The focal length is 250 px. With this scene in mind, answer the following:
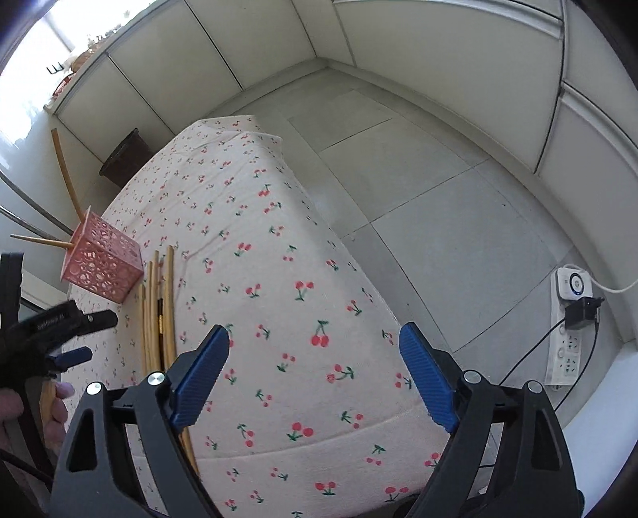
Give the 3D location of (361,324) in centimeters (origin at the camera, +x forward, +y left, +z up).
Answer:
(14.8, -2.9, -3.8)

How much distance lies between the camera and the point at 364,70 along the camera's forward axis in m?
0.69

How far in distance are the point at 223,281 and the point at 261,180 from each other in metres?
0.11

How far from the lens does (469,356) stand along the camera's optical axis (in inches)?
12.49

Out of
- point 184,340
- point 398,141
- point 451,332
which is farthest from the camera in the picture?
point 398,141

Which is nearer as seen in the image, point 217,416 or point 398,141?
point 217,416

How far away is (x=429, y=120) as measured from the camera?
1.857 ft

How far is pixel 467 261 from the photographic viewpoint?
0.38 meters

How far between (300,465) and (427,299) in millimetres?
340

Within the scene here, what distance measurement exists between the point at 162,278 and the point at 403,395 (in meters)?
0.26

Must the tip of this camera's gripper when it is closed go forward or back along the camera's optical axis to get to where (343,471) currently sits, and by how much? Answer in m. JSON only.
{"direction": "back", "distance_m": 0.022}

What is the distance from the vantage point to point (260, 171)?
0.25 meters

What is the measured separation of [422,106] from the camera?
573 millimetres

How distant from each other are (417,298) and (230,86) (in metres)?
1.17

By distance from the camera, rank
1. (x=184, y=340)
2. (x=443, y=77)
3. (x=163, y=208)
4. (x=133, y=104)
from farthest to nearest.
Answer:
1. (x=133, y=104)
2. (x=443, y=77)
3. (x=163, y=208)
4. (x=184, y=340)

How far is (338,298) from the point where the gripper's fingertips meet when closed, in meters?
0.04

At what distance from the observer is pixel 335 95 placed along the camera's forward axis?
0.78 meters

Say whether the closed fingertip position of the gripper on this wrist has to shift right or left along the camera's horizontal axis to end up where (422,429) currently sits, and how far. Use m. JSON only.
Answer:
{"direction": "right", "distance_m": 0.059}

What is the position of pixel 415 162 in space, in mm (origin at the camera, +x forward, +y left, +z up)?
(514, -239, 239)

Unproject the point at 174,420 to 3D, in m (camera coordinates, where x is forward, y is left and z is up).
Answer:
(0.054, 0.043, -0.047)

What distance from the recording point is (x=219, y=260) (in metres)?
0.21

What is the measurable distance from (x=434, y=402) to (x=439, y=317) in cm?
33.7

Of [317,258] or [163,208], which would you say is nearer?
[317,258]

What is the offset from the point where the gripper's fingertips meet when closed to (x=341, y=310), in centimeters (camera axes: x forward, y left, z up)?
(2.6, -1.6, 0.7)

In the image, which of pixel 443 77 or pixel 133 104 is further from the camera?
pixel 133 104

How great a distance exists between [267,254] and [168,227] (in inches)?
6.90

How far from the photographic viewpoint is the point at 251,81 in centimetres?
90.2
